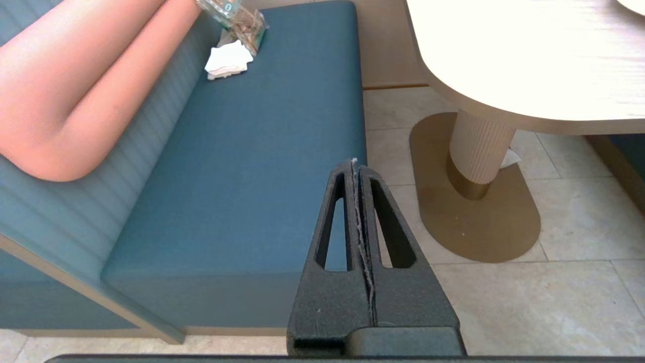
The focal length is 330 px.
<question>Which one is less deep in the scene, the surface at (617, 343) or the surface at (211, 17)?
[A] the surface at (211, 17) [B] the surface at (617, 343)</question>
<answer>[B]</answer>
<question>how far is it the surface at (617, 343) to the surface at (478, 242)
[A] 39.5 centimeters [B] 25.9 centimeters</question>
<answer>[A]</answer>
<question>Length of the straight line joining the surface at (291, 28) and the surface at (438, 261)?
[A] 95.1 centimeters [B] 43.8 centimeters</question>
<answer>[A]</answer>
